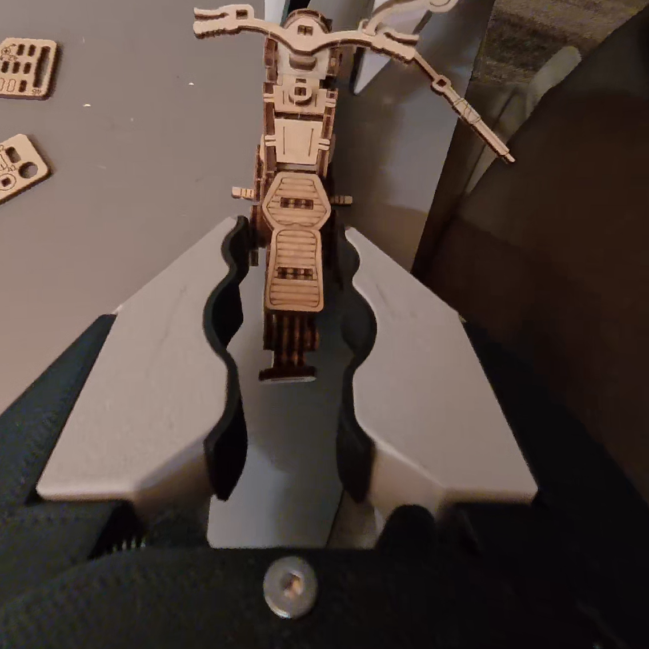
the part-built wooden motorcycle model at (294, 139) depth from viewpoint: 0.128 meters
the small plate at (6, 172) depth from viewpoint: 0.163 meters
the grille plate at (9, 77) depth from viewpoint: 0.170 meters
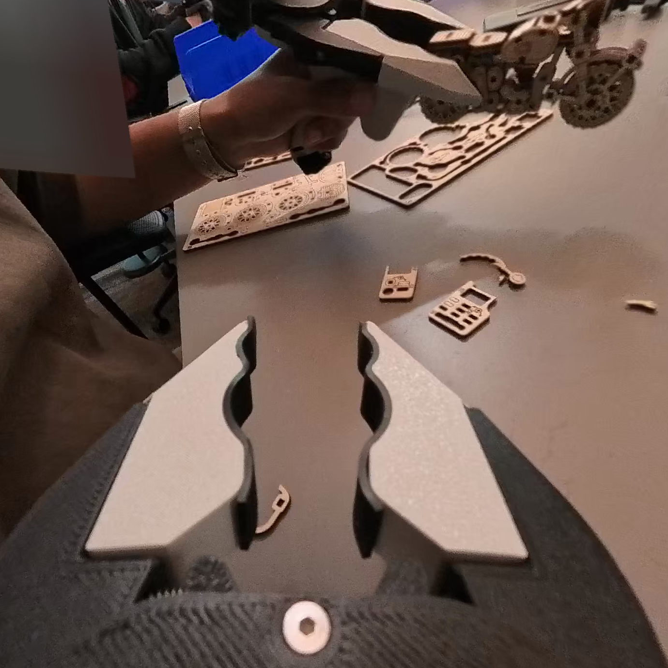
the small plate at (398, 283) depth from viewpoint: 0.267 meters
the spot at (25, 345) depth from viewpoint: 0.214 meters
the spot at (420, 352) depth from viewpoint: 0.227 meters
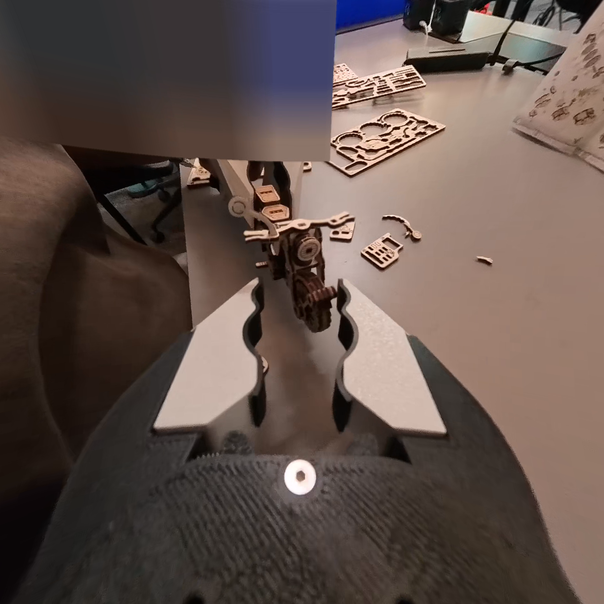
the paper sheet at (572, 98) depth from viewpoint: 0.271 meters
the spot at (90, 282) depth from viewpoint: 0.192 meters
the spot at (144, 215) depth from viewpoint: 1.518 meters
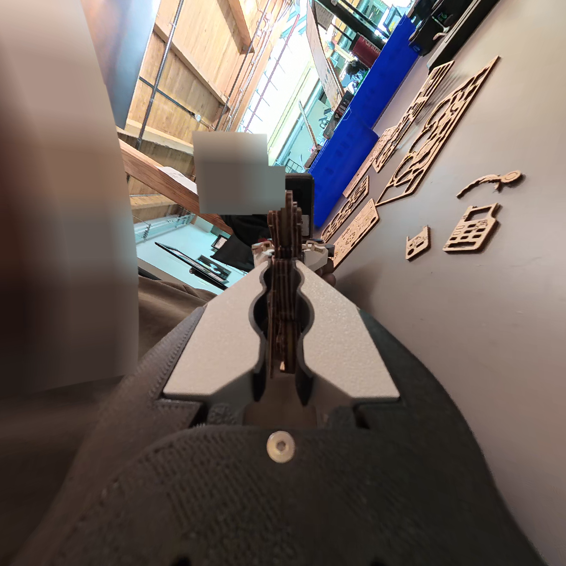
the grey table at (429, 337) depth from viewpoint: 0.146 meters
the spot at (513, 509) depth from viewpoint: 0.079 meters
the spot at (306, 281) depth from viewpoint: 0.111 meters
